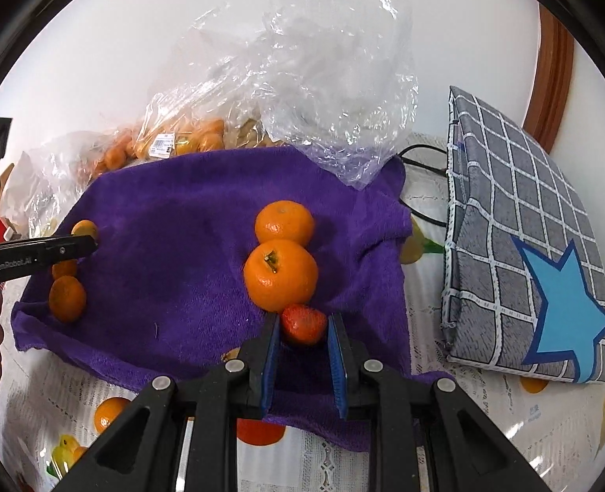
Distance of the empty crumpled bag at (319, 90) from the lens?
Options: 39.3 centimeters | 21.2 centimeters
21.2 centimeters
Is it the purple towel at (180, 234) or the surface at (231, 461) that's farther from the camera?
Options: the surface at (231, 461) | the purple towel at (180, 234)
the purple towel at (180, 234)
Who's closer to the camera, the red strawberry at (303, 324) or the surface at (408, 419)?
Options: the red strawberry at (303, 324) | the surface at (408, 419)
the surface at (408, 419)
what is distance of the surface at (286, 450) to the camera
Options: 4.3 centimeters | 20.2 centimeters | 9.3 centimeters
9.3 centimeters
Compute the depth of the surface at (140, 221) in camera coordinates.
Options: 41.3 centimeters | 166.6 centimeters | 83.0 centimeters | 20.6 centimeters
20.6 centimeters
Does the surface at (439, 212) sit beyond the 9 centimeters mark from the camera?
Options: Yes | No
Yes
